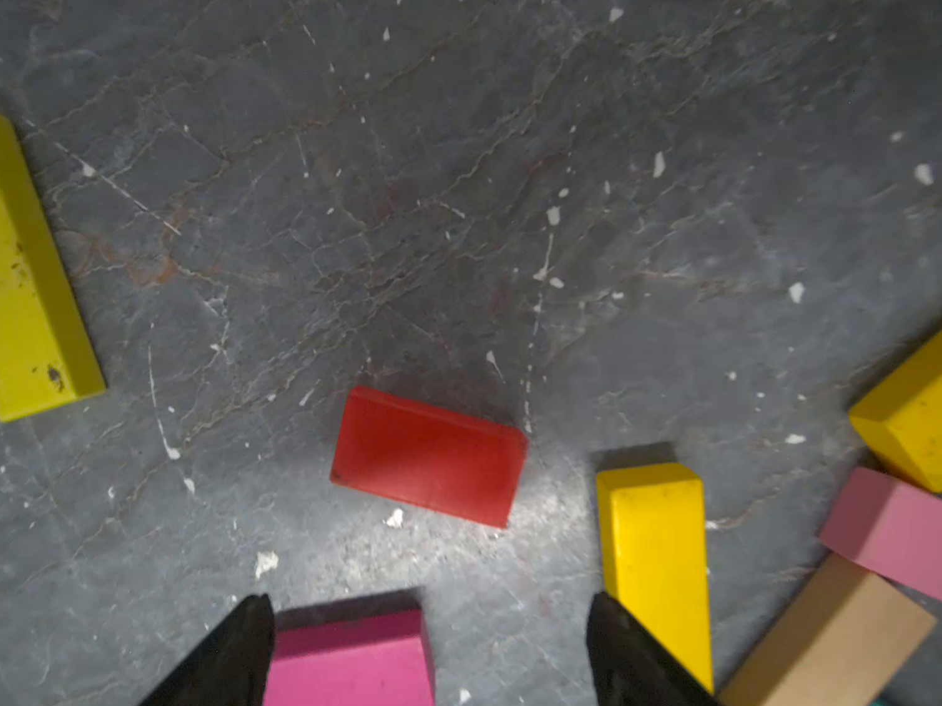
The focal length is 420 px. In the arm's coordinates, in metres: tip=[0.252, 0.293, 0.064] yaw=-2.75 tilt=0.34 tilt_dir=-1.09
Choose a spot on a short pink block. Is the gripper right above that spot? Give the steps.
Short pink block: at (892, 526)
Spot straight below the gripper: (446, 522)
Gap right in the image ≈ 0.146 m
Gap up in the image ≈ -0.001 m
Image right, in the arm's axes = (cos(yaw), sin(yaw)) = (cos(-2.75), sin(-2.75)) = (-0.924, -0.382)
Image up, in the arm's axes = (-sin(yaw), cos(yaw)) = (0.382, -0.924)
Move = gap right * image right + gap up * image up = 0.146 * (-0.924, -0.382) + (-0.001) * (0.382, -0.924) = (-0.135, -0.055) m
Target = tip + move = (0.252, 0.293) + (-0.135, -0.055) = (0.117, 0.238) m
Length of the move = sqrt((-0.135)^2 + (-0.055)^2) = 0.146 m
Lined up (within 0.02 m)? 0.146 >= 0.02, so no
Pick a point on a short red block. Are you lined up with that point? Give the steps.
Short red block: at (434, 459)
Spot straight below the gripper: (446, 522)
Gap right in the image ≈ -0.004 m
Gap up in the image ≈ 0.020 m
Image right, in the arm's axes = (cos(yaw), sin(yaw)) = (cos(-2.75), sin(-2.75)) = (-0.924, -0.382)
Image up, in the arm's axes = (-sin(yaw), cos(yaw)) = (0.382, -0.924)
Move = gap right * image right + gap up * image up = -0.004 * (-0.924, -0.382) + 0.020 * (0.382, -0.924) = (0.011, -0.017) m
Target = tip + move = (0.252, 0.293) + (0.011, -0.017) = (0.263, 0.276) m
Length of the move = sqrt(0.011^2 + (-0.017)^2) = 0.02025 m
Lined up (within 0.02 m)? 0.02025 >= 0.02, so no
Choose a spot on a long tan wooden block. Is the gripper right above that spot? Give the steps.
Long tan wooden block: at (817, 669)
Spot straight below the gripper: (446, 522)
Gap right in the image ≈ 0.128 m
Gap up in the image ≈ -0.050 m
Image right, in the arm's axes = (cos(yaw), sin(yaw)) = (cos(-2.75), sin(-2.75)) = (-0.924, -0.382)
Image up, in the arm's axes = (-sin(yaw), cos(yaw)) = (0.382, -0.924)
Move = gap right * image right + gap up * image up = 0.128 * (-0.924, -0.382) + (-0.050) * (0.382, -0.924) = (-0.137, -0.003) m
Target = tip + move = (0.252, 0.293) + (-0.137, -0.003) = (0.115, 0.290) m
Length of the move = sqrt((-0.137)^2 + (-0.003)^2) = 0.137 m
Lined up (within 0.02 m)? 0.137 >= 0.02, so no
